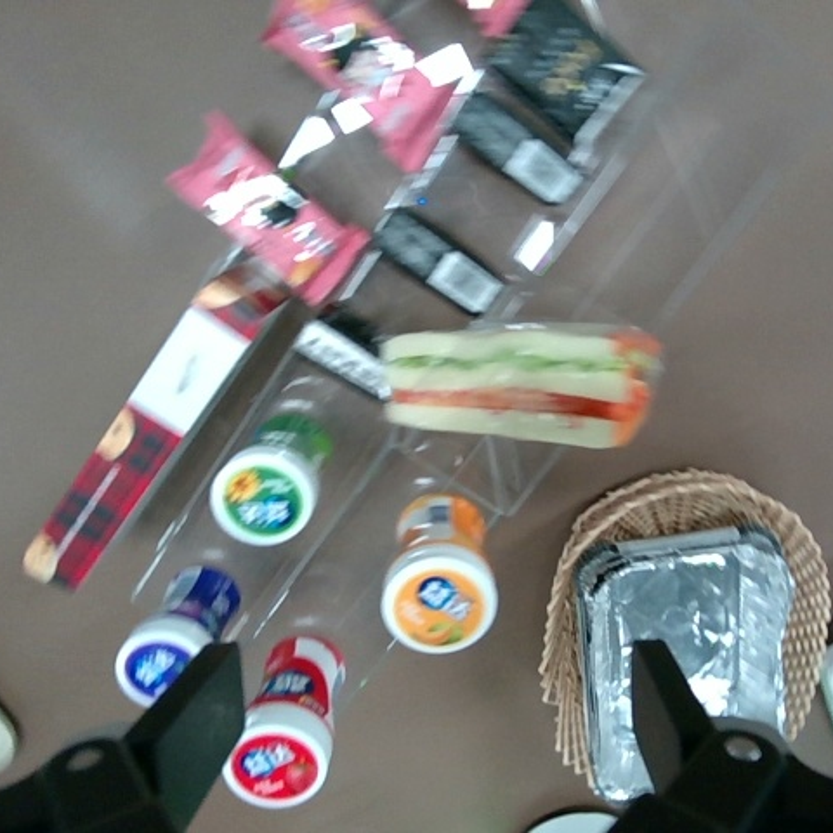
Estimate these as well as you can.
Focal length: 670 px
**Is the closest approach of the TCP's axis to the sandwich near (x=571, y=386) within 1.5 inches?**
No

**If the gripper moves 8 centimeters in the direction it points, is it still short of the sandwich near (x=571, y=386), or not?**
Yes

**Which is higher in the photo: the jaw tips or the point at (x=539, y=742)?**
The jaw tips

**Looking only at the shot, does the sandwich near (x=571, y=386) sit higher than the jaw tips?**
Yes

